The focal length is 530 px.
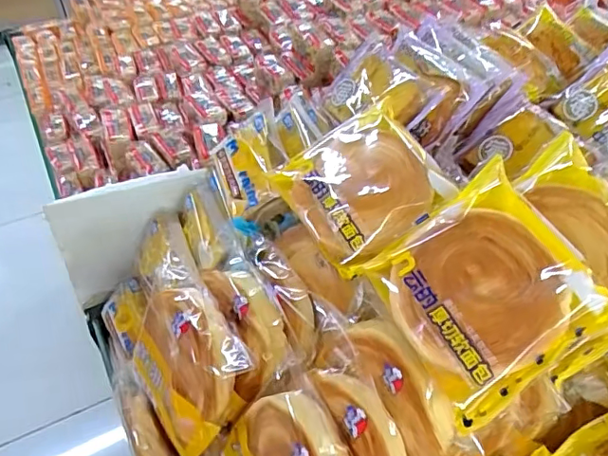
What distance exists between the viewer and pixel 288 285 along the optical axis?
50.4cm

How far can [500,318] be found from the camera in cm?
38.5

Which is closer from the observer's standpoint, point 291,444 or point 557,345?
point 557,345

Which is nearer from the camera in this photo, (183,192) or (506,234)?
(506,234)

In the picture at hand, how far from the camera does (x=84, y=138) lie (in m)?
0.789

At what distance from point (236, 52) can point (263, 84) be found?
12.6 cm

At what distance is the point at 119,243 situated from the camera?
0.615m

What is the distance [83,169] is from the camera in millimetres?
748

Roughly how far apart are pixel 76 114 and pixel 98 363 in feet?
3.771

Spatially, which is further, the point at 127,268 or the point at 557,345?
the point at 127,268

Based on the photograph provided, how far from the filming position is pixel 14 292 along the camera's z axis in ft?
5.593

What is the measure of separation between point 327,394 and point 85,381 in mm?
1531

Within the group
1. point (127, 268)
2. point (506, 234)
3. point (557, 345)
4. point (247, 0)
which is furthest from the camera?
point (247, 0)

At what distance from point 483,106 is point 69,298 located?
57.72 inches

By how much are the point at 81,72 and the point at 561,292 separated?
2.778 feet

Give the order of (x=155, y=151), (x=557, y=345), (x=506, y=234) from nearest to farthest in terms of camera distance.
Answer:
(x=557, y=345)
(x=506, y=234)
(x=155, y=151)

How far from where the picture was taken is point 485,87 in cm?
51.6

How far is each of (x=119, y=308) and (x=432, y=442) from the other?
38.9cm

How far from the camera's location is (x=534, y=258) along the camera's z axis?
0.395 m

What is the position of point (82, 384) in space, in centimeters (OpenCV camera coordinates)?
(-71.2, 50.5, 174.3)

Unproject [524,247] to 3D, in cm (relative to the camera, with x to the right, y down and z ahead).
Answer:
(17.0, 1.5, 40.1)

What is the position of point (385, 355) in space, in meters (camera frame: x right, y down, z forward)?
(0.067, 0.103, 0.428)

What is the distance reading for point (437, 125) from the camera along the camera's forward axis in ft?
1.794
